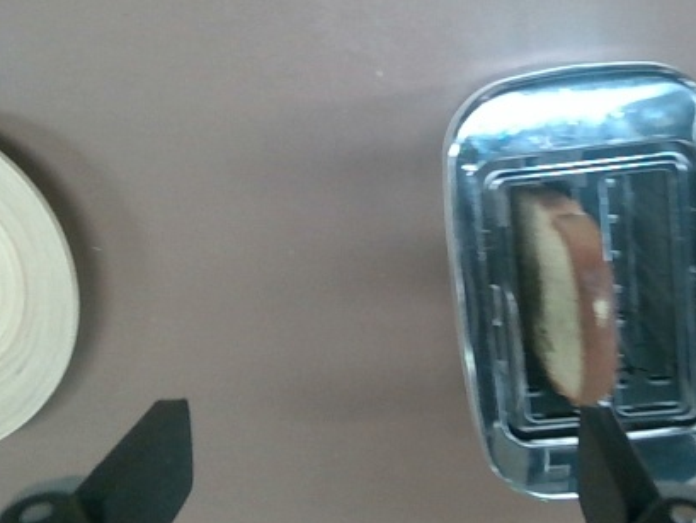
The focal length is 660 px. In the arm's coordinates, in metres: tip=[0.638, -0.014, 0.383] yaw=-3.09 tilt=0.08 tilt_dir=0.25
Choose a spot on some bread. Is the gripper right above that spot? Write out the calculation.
Bread: at (569, 297)
Going straight down, the gripper lands at: (452, 191)
Gap right in the image ~ 0.067 m
Gap up in the image ~ -0.021 m
Image right, in the arm's axes = (cos(yaw), sin(yaw)) = (cos(-3.09), sin(-3.09)) = (-0.999, -0.052)
Image up, in the arm's axes = (-sin(yaw), cos(yaw)) = (0.052, -0.999)
Move = gap right * image right + gap up * image up = 0.067 * (-0.999, -0.052) + (-0.021) * (0.052, -0.999) = (-0.068, 0.017) m
Target = tip + move = (0.638, -0.014) + (-0.068, 0.017) = (0.570, 0.003) m
Distance to move = sqrt((-0.068)**2 + 0.017**2) = 0.070 m
Lined up (within 0.02 m)? 0.070 >= 0.02, so no
